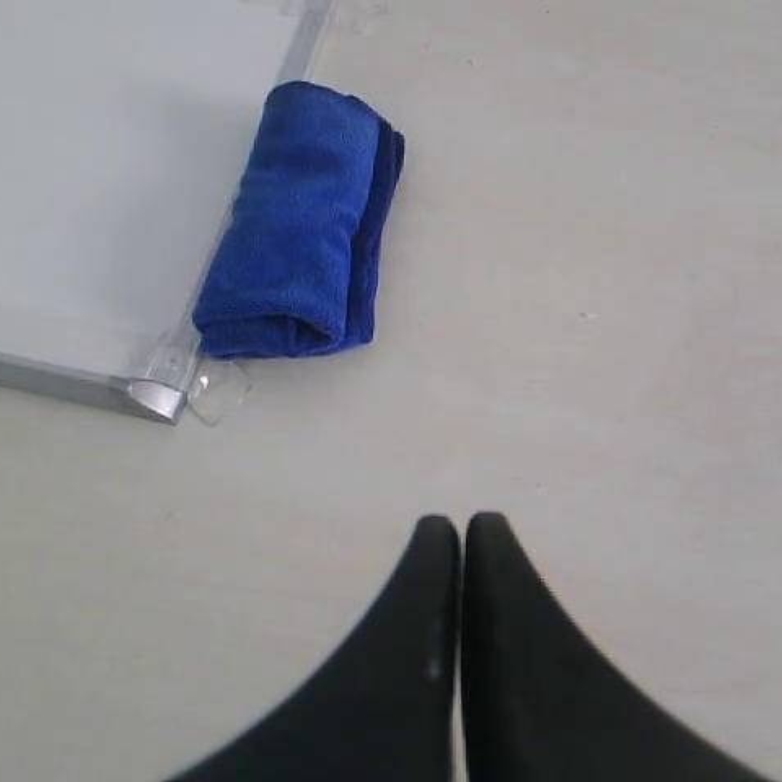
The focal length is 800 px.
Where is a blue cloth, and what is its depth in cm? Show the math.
Location: (292, 277)
Edges: (232, 215), (380, 240)
Span in the image = √((380 - 232)² + (240 - 215)²) = 150 px
True span ≈ 7.6 cm
Depth = focal length · true span / span in the image = 800 · 7.6 / 150 = 40.5 cm
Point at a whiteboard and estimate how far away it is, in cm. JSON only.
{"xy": [106, 114], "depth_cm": 47.7}
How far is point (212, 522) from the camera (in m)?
0.38
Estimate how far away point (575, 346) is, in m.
0.42
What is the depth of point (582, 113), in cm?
49.1
